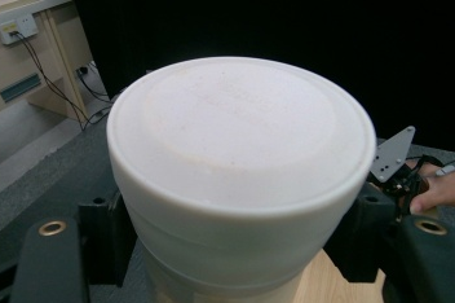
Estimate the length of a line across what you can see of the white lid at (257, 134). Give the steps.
Physical span ≈ 6.2 cm
Edge pixels: (107, 134), (374, 134)
Span in the image = 374 − 107 = 267 px
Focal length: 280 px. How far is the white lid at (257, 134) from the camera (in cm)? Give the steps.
Distance = focal length × physical span / span in the image = 280 × 6.2 / 267 = 6.5 cm
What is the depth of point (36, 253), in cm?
6.2
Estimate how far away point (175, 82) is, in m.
0.080
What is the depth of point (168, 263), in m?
0.070
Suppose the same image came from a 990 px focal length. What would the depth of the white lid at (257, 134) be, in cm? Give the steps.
Distance = focal length × physical span / span in the image = 990 × 6.2 / 267 = 23.0 cm
